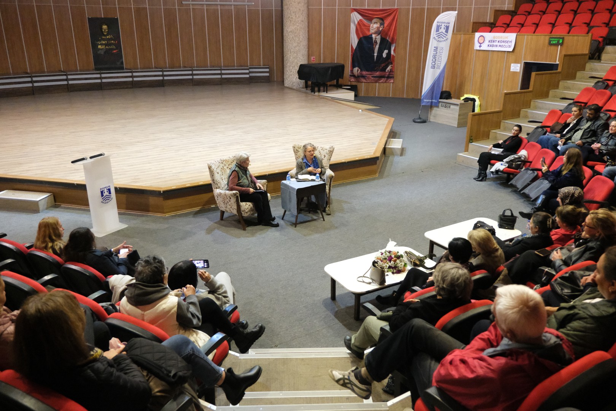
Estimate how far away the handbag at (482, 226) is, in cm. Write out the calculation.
Edges: (473, 224), (495, 231)
Physical size ≈ 31.2 cm
Apparent size = √((495 - 473)² + (231 - 224)²) = 23 px
Focal length ≈ 480 px
Distance = focal length × physical size / apparent size = 480 × 31.2 / 23 = 651.1 cm
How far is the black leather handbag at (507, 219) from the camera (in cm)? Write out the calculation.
Edges: (508, 208), (508, 229)
Physical size ≈ 29.1 cm
Apparent size = 229 - 208 = 21 px
Distance = focal length × physical size / apparent size = 480 × 29.1 / 21 = 665.1 cm
